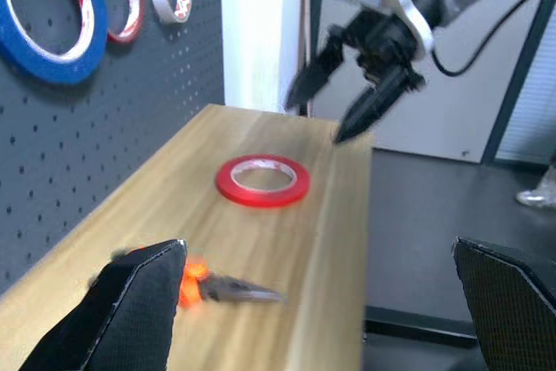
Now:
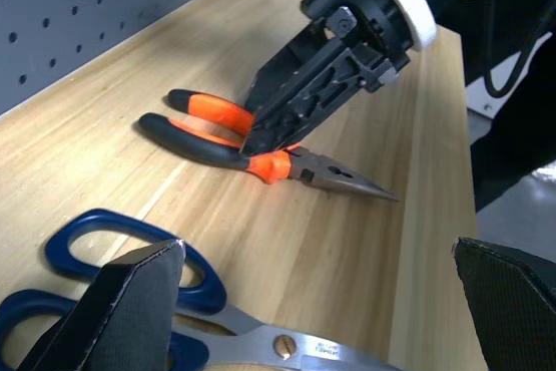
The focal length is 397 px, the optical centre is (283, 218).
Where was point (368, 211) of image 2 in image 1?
[267, 310]
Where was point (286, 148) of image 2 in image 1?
[198, 277]
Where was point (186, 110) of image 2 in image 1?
hidden
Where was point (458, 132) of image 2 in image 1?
[358, 220]
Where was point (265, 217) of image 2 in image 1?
[183, 333]
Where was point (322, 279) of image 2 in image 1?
out of view
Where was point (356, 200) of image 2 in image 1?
[258, 303]
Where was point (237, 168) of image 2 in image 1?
hidden
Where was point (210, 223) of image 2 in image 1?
hidden
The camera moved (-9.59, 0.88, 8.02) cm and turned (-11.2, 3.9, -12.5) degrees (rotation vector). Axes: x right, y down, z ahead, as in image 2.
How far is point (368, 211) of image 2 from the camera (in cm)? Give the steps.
Same point in image 1: (267, 310)
Lens distortion: small
With the camera's turn undone = (267, 310) rotated by (11.2, -3.9, 12.5) degrees = (230, 223)
Shift in x = 230 - 368 = -138 px
Pixels from centre = 230 - 283 = -53 px
Depth = (focal length × move right - pixels from centre × move ahead) / shift = (397 × (-9.59) - (-53) × 8.02) / (-138) = (-3807.23 - (-425.06)) / (-138) = -3382.17 / (-138) = 24.5 cm
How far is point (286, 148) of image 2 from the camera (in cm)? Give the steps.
Same point in image 1: (198, 277)
Lens distortion: small
With the camera's turn undone = (198, 277) rotated by (11.2, -3.9, 12.5) degrees = (167, 177)
Shift in x = 167 - 286 = -119 px
Pixels from centre = 167 - 283 = -116 px
Depth = (focal length × move right - pixels from centre × move ahead) / shift = (397 × (-9.59) - (-116) × 8.02) / (-119) = (-3807.23 - (-930.32)) / (-119) = -2876.91 / (-119) = 24.2 cm
